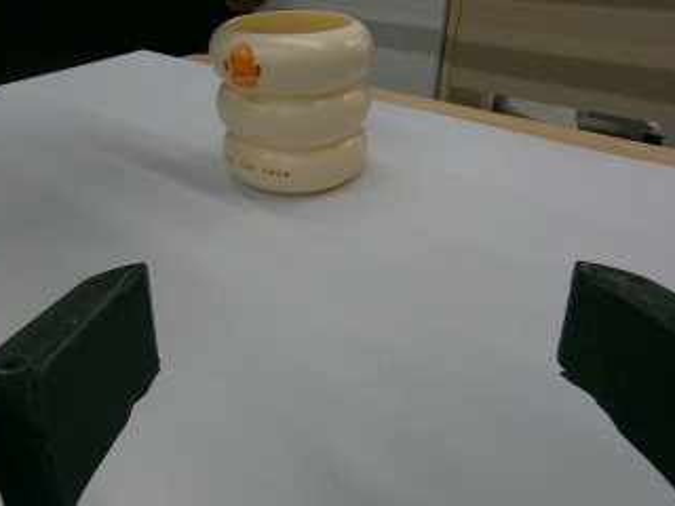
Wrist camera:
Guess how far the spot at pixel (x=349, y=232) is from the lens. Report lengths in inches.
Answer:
About 10.8 in from the camera.
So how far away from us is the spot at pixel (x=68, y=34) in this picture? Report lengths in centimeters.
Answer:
Its depth is about 77.5 cm.
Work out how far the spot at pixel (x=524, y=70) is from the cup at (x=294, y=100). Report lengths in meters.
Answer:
About 1.295 m, straight-line.
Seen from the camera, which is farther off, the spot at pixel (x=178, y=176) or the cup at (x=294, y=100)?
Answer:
Farther: the spot at pixel (x=178, y=176)
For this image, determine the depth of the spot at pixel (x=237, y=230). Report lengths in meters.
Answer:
The depth is 0.273 m.
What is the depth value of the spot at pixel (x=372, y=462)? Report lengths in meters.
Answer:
That's 0.160 m.
